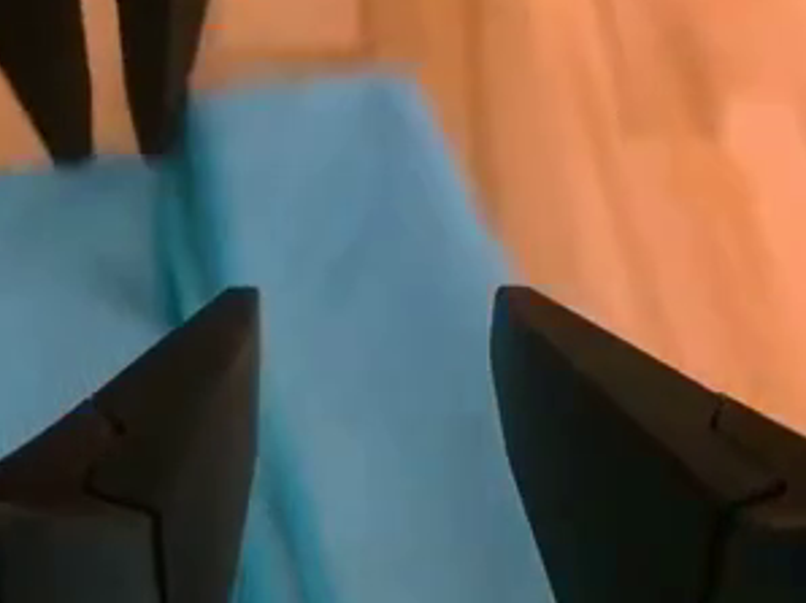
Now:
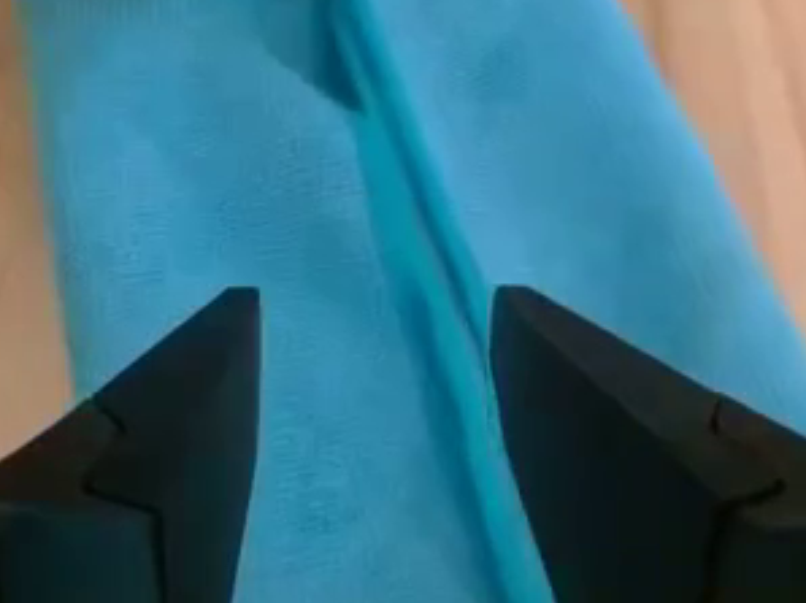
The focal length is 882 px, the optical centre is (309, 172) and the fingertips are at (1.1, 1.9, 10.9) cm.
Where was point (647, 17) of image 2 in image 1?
[478, 190]
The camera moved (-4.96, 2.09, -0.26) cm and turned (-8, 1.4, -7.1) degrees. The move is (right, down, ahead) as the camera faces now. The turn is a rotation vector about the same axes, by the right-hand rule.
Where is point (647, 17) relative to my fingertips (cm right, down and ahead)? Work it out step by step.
In image 1: (478, 190)
Lens distortion: small
Without the rotation = (478, 190) rotated by (8, -1.4, 7.1) degrees = (461, 86)
Shift in x = 461 − 647 = -186 px
Pixels from centre = 461 − 309 = 152 px
Depth = (focal length × move right − pixels from centre × move ahead) ÷ shift = (882 × (-4.96) − 152 × (-0.26)) ÷ (-186) = (-4374.72 − (-39.52)) ÷ (-186) = -4335.2 ÷ (-186) = 23.3 cm
Right of the camera = (x − centre x) × depth ÷ focal length = (647 − 309) × 23.3 ÷ 882 = 8.9 cm
Down from the camera = (y − centre y) × depth ÷ focal length = (17 − 172) × 23.3 ÷ 882 = -4.1 cm
Offset = (right, down, depth) − fingertips = (8.9, -4.1, 23.3) − (1.1, 1.9, 10.9) = (7.8, -6.0, 12.4) cm
Between the fingers? no
